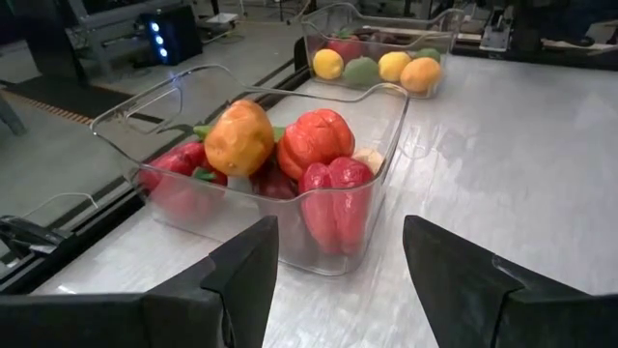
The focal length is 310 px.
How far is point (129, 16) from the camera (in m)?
2.836
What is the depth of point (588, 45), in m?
0.620
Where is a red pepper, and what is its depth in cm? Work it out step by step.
Position in the image: (335, 209)
Edges: (327, 252), (338, 157)
Size in pixels = √((338 - 327)² + (252 - 157)²) = 96 px
Real size ≈ 8.1 cm
Distance from the camera = focal length × real size / size in pixels = 310 × 8.1 / 96 = 26.2 cm
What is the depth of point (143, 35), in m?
3.125
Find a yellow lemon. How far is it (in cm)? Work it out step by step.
Position in the image: (326, 58)
Edges: (313, 64), (343, 64)
Size in pixels = 343 - 313 = 30 px
Real size ≈ 5.6 cm
Distance from the camera = focal length × real size / size in pixels = 310 × 5.6 / 30 = 57.9 cm
